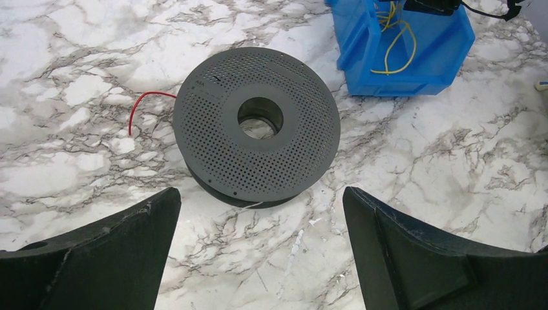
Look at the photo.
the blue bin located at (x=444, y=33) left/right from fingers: right by 25.8 centimetres
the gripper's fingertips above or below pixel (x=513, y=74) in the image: below
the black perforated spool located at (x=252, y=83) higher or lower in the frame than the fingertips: higher
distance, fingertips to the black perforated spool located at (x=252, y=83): 22.4 centimetres
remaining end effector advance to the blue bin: 32.0 centimetres
